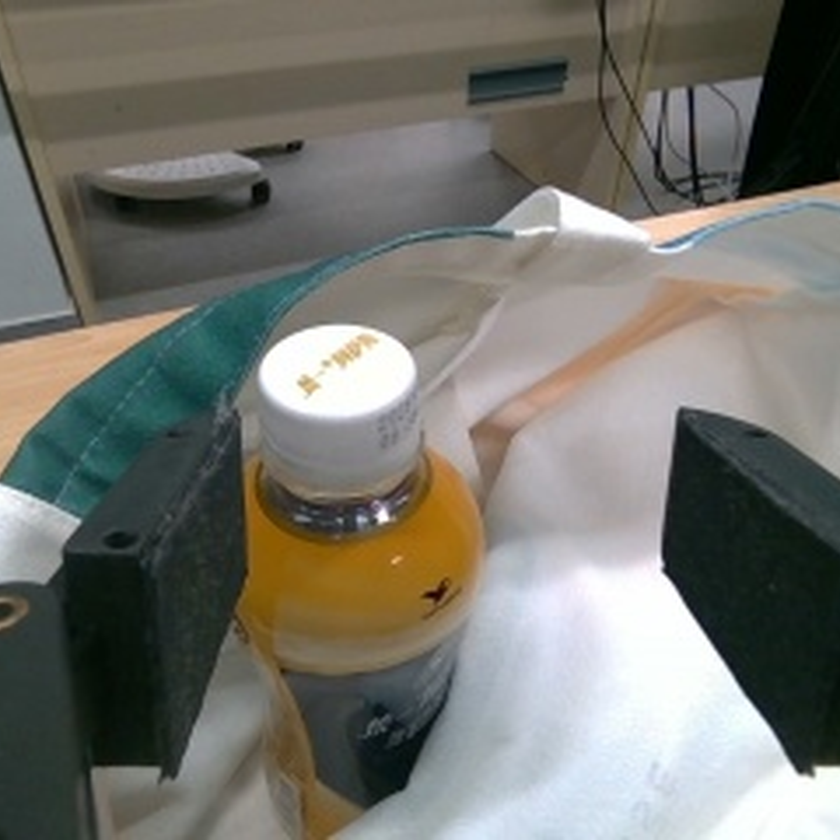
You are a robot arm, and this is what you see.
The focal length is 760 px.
Question: dist the bottle at column 358, row 505 to the white cap at column 337, row 379? (Unit: cm) Answer in a sentence.
Answer: Between the bottle at column 358, row 505 and the white cap at column 337, row 379, the distance is 2.5 cm.

Question: How wide is the white cap, so I know how far to open the claw? (Unit: cm) Answer in a sentence.
Answer: Edge to edge, the white cap spans 2.8 cm.

